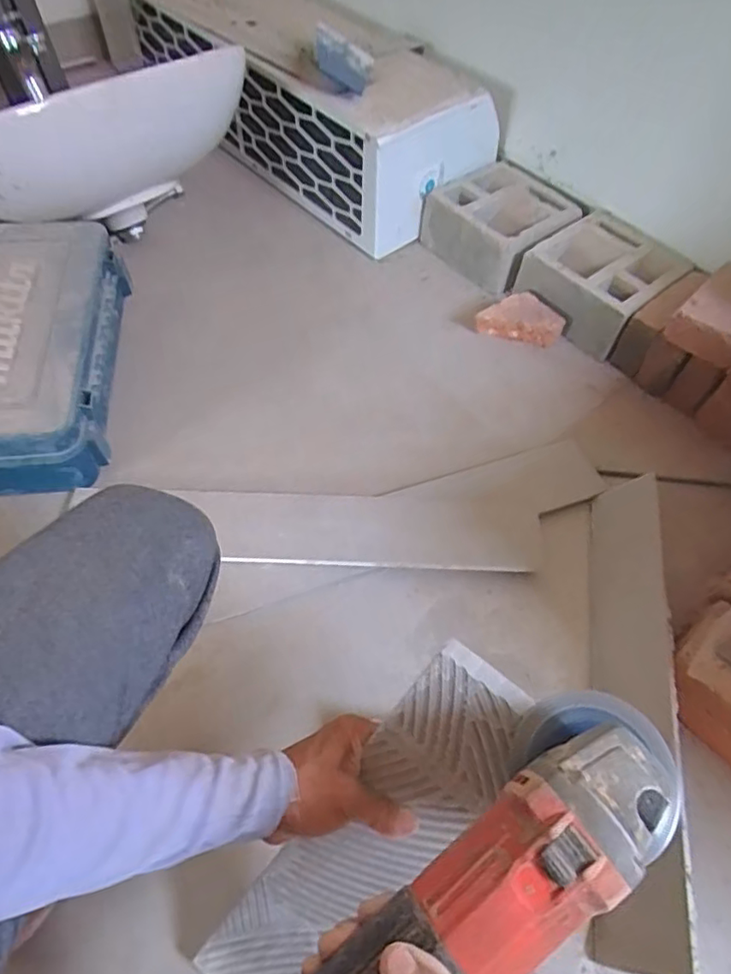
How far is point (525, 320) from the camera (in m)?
0.966
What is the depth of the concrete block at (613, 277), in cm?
101.3
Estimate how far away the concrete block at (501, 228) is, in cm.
110.6
